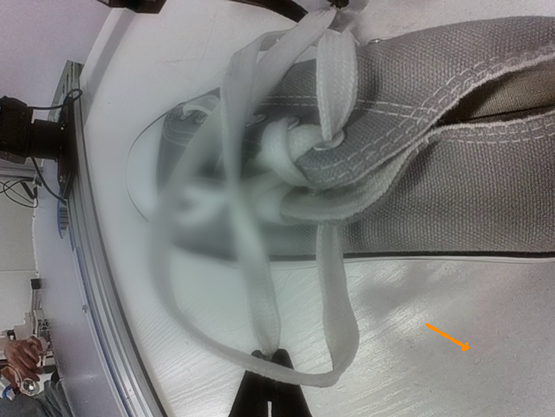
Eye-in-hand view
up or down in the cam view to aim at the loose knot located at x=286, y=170 Up
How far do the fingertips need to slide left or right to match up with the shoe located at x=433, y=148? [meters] Right 0.039 meters
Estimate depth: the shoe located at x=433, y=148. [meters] Roughly 0.068 meters
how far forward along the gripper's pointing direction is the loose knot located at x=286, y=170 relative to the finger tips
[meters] Roughly 0.012 meters
